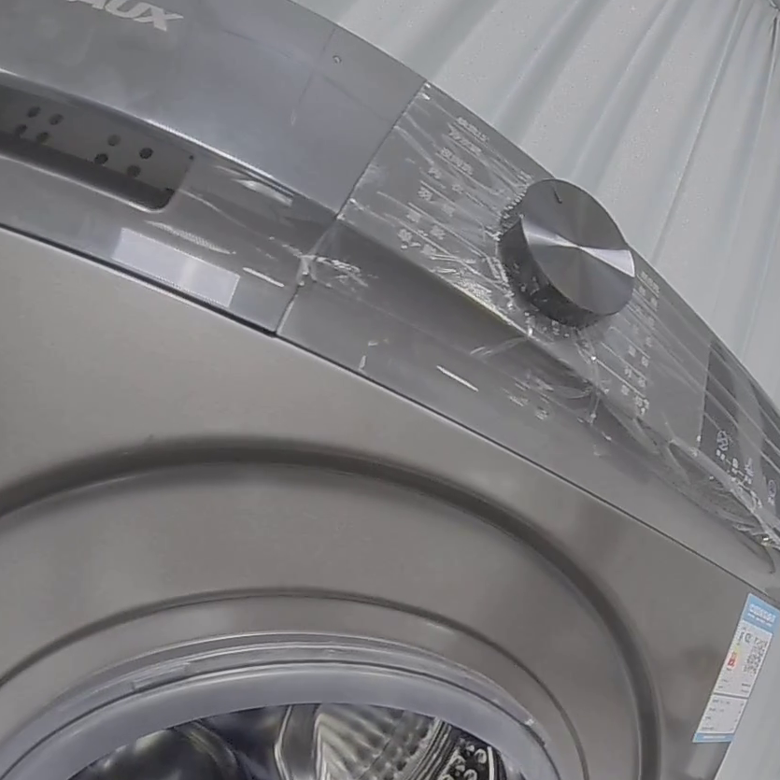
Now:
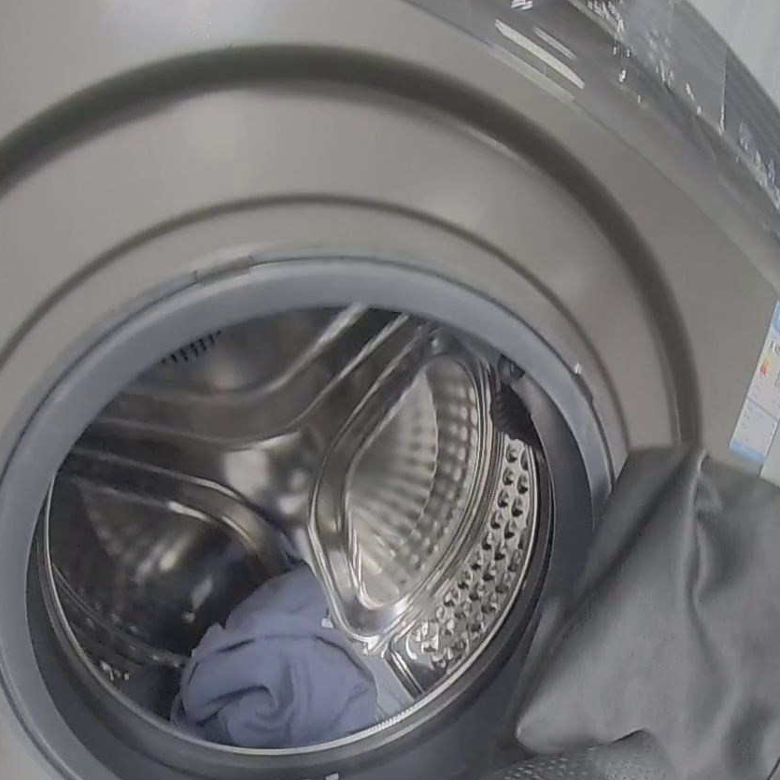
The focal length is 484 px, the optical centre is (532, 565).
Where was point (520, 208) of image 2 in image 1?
[476, 577]
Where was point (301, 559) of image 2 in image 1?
[264, 779]
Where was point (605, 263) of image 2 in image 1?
[565, 612]
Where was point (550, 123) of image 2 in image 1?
[509, 494]
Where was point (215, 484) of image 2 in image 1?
hidden
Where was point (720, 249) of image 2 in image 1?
[689, 568]
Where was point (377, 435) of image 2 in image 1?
hidden
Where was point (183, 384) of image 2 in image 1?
hidden
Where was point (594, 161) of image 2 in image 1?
[556, 522]
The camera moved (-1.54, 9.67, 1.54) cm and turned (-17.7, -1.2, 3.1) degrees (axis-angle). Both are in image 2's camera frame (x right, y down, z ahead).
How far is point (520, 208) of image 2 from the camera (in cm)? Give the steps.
Same point in image 1: (476, 577)
Lens distortion: too large to triangulate
Estimated depth ~ 17.7 cm
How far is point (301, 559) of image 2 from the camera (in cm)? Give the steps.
Same point in image 1: (264, 779)
Lens distortion: too large to triangulate
Estimated depth ~ 46.0 cm
